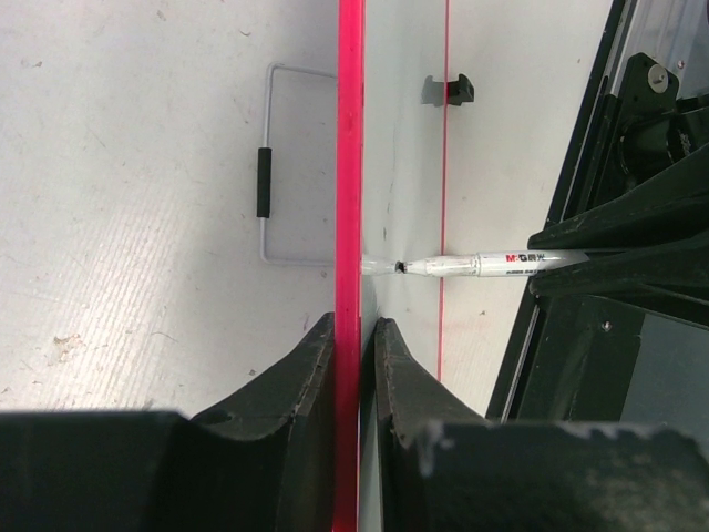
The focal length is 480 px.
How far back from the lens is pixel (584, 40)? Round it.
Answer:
47 cm
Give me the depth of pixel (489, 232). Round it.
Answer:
44 cm
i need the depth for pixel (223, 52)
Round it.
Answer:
36 cm
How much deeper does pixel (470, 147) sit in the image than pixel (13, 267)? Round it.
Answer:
11 cm
